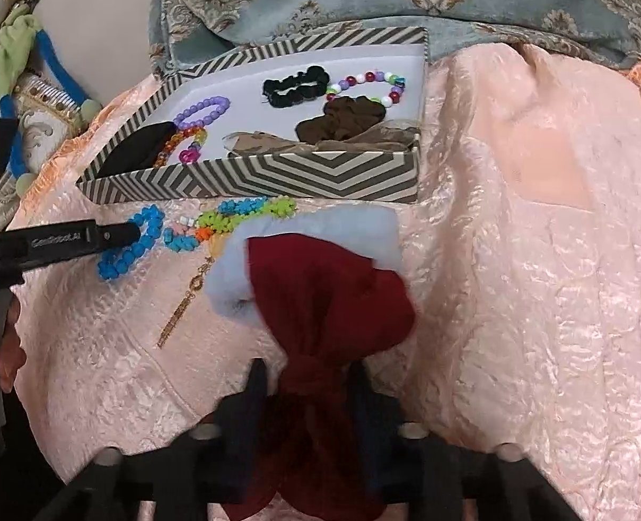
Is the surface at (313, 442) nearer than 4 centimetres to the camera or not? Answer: Nope
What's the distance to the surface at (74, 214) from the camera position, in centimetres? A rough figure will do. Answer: 29 centimetres
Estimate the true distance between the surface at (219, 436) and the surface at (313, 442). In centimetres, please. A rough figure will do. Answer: 4 centimetres
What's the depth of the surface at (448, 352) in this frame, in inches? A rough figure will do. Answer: 4 inches
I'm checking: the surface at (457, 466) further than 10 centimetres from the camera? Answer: Nope
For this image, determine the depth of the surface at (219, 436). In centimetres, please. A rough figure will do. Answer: 7 centimetres
